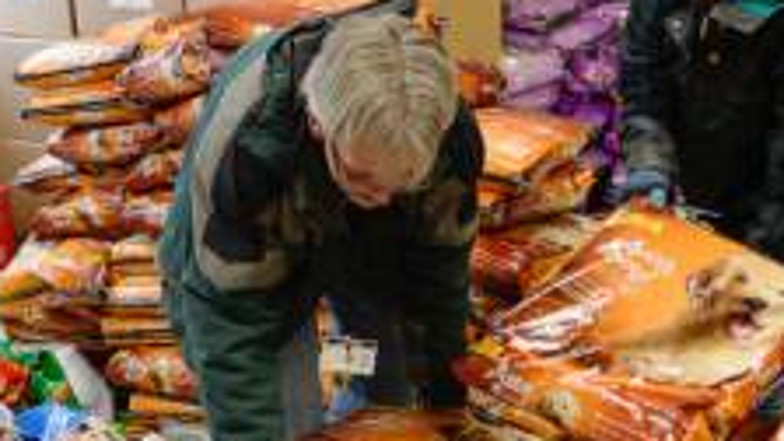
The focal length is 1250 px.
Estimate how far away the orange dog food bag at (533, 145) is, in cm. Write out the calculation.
Endpoints: (481, 135), (590, 135)
True span ≈ 21.5 cm
Span in pixels = 590 - 481 = 109 px
Distance from the camera = focal length × true span / span in pixels = 1250 × 21.5 / 109 = 246.6 cm
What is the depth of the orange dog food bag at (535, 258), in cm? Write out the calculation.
Endpoints: (473, 250), (600, 225)
True span ≈ 25.3 cm
Span in pixels = √((600 - 473)² + (250 - 225)²) = 129 px
Distance from the camera = focal length × true span / span in pixels = 1250 × 25.3 / 129 = 245.2 cm
